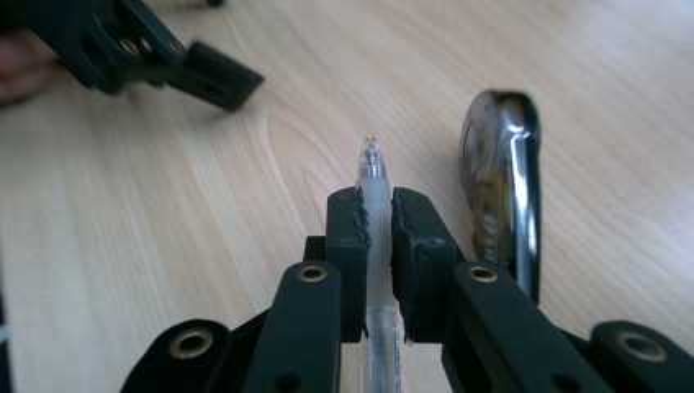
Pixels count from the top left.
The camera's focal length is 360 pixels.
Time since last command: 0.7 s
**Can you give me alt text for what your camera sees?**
A black robotic gripper holds a translucent pen above a pale wood-grain table, with a shiny rounded object to the right and another black mechanical part at the upper left.

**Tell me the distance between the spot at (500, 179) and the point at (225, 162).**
Roughly 12.2 cm

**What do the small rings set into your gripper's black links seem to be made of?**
Brass-coloured metal

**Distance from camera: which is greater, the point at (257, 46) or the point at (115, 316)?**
The point at (257, 46)

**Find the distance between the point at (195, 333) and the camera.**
Roughly 5.9 cm

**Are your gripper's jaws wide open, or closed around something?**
They are closed around something, with only a narrow gap left between the jaws.

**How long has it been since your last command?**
It has been 0.7 s since my last command.

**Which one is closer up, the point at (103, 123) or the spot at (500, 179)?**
The spot at (500, 179)

